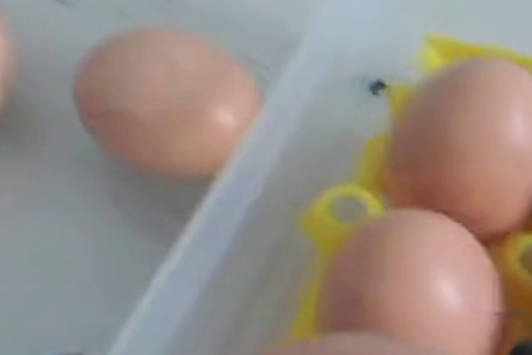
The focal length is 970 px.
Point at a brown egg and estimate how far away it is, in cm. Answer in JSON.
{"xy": [168, 101], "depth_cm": 26.6}
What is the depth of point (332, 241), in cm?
24.0
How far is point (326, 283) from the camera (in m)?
0.22
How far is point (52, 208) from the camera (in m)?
0.30
